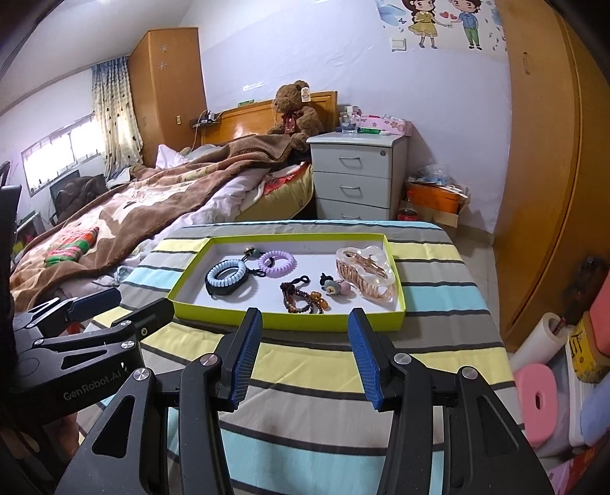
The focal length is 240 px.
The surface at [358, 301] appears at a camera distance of 11 inches.
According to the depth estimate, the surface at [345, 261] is 11 inches from the camera.
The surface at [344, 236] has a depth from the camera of 13 inches.
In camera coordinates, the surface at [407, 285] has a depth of 11 inches.
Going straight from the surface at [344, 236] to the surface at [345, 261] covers 3 inches.
